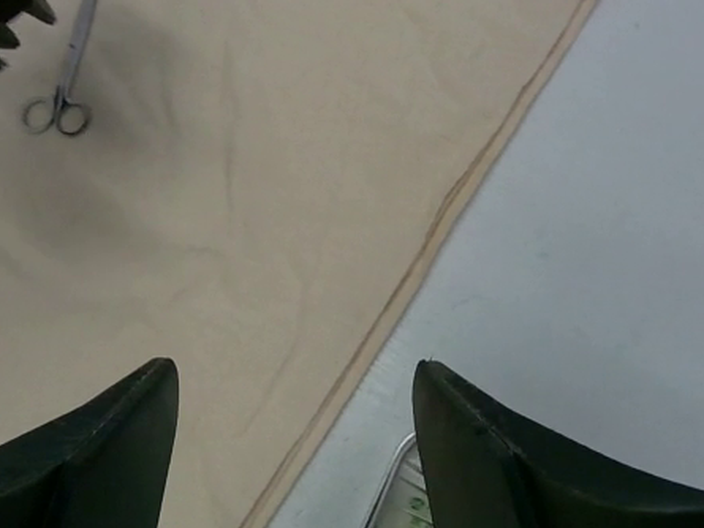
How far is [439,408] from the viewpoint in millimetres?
122

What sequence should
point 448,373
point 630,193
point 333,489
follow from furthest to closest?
point 630,193
point 333,489
point 448,373

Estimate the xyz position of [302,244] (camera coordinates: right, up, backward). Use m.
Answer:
(-0.032, 0.013, -0.400)

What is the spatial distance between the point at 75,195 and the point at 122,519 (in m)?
0.356

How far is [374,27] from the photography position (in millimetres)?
444

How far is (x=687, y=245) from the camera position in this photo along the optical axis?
0.395 meters

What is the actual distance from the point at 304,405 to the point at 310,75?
0.737ft

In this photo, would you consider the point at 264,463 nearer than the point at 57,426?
No

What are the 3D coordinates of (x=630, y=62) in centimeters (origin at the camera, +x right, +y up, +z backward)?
(18.4, 13.3, -43.2)

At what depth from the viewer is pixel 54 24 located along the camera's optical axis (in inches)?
16.87

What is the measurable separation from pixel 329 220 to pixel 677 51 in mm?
257

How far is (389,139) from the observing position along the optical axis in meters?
0.419

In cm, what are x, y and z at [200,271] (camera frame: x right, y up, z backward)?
(-9.8, -0.5, -39.6)

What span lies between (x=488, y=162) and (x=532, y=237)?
57mm

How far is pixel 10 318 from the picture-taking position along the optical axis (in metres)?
0.389

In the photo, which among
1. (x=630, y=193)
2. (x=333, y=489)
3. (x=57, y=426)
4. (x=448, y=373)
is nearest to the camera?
(x=57, y=426)

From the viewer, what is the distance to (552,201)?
1.330 ft

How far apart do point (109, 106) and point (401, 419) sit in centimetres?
29.2

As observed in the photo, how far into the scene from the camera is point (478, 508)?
0.315ft

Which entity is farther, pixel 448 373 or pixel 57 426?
pixel 448 373

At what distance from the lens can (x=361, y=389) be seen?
1.229ft

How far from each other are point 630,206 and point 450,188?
0.364ft

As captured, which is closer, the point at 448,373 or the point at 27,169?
the point at 448,373
